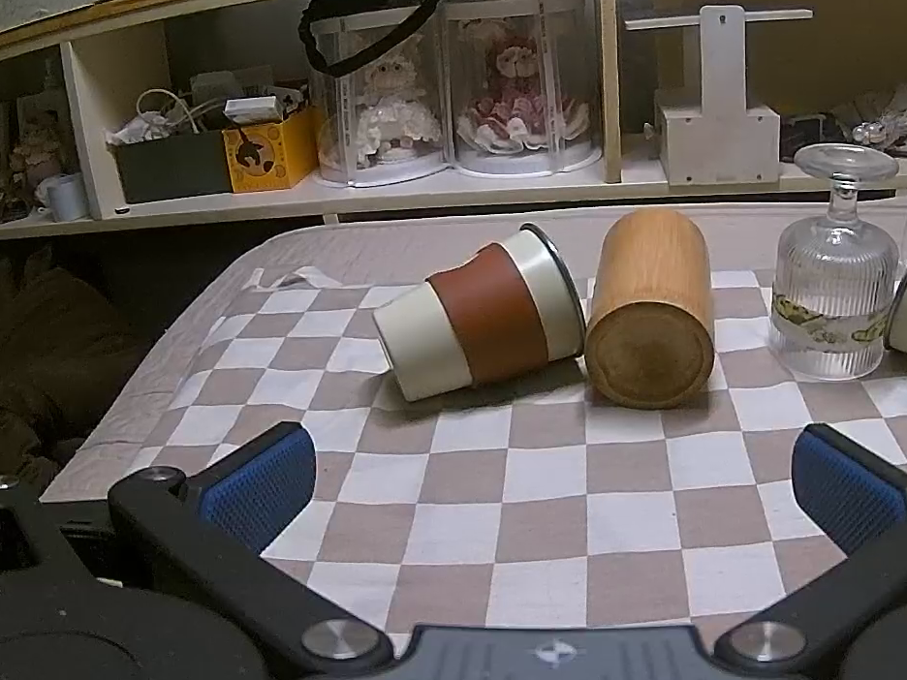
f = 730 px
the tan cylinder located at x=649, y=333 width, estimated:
6.4 cm
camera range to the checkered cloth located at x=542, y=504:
31.8 cm
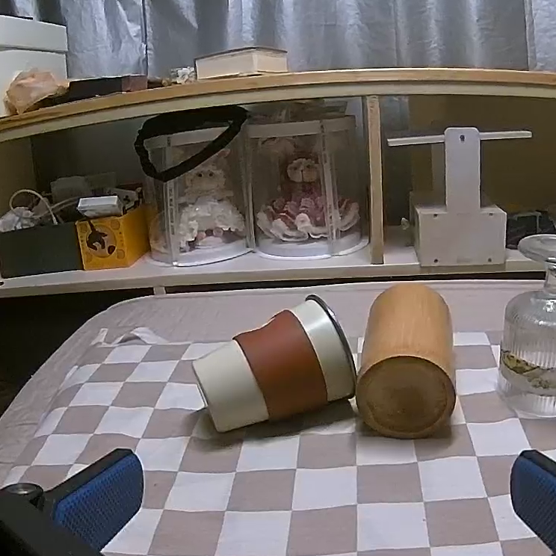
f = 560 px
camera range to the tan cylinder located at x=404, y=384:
36.4 cm
